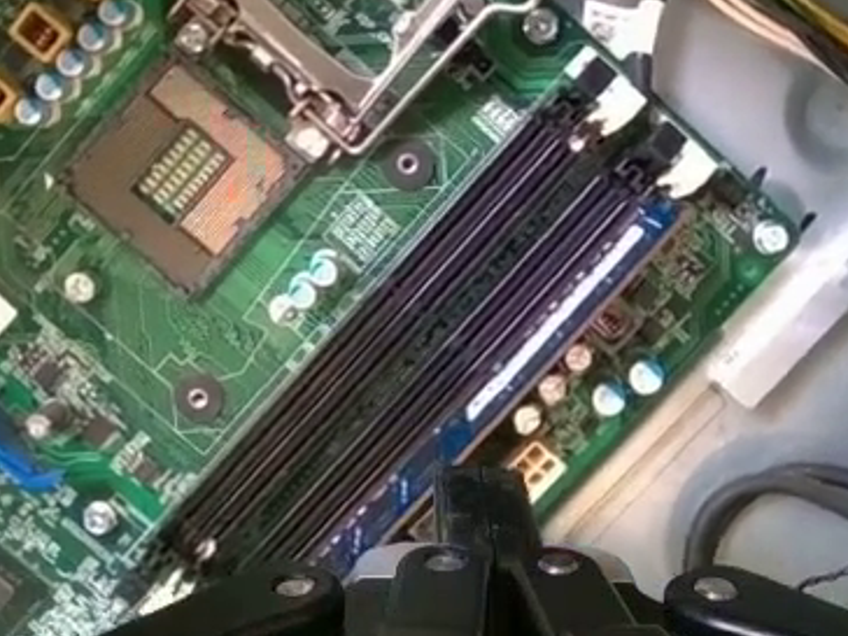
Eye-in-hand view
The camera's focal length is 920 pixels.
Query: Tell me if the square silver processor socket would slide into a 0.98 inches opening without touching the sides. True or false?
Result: false
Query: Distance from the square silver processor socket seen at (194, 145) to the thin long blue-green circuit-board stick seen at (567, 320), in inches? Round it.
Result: 4
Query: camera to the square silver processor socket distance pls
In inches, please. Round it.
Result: 8
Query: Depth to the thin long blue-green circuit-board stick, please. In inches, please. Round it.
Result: 7
